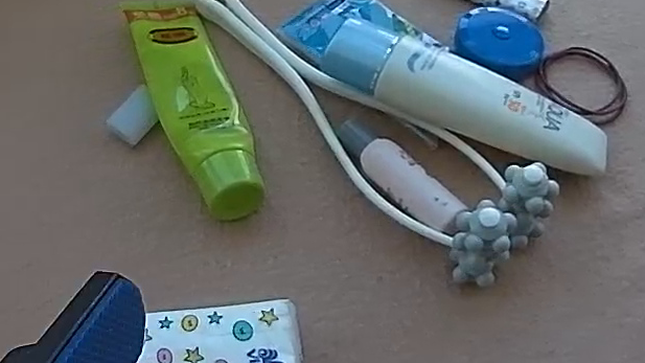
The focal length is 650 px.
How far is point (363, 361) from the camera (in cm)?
24.4
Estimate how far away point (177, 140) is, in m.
0.283
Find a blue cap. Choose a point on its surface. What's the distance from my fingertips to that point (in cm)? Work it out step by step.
Where the fingertips would meet: at (410, 257), depth: about 13.1 cm
Blue cap: at (491, 39), depth: about 34.6 cm
Forward = object depth - fingertip depth = 34.6 - 13.1 = 21.5 cm
Right of the fingertips: about 4.3 cm
Down from the fingertips: about -6.2 cm
Straight-line distance = sqrt(forward^2 + right^2 + down^2) = sqrt(21.5^2 + 4.3^2 + (-6.2)^2) = 22.8 cm
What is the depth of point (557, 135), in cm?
29.3
